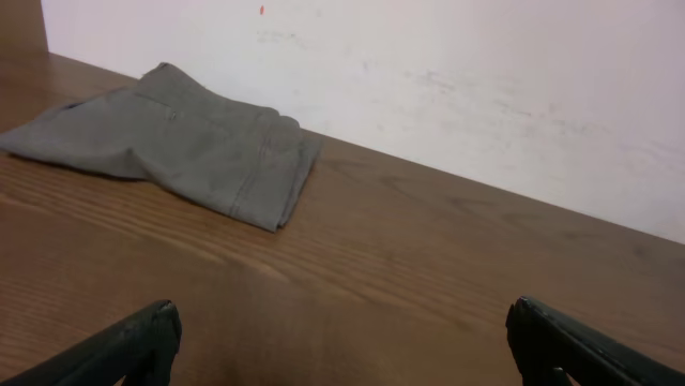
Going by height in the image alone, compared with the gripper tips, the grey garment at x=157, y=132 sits higher.
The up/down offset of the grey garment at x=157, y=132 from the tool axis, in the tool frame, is 0.039 metres down.
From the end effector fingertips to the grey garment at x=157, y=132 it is 0.384 metres.
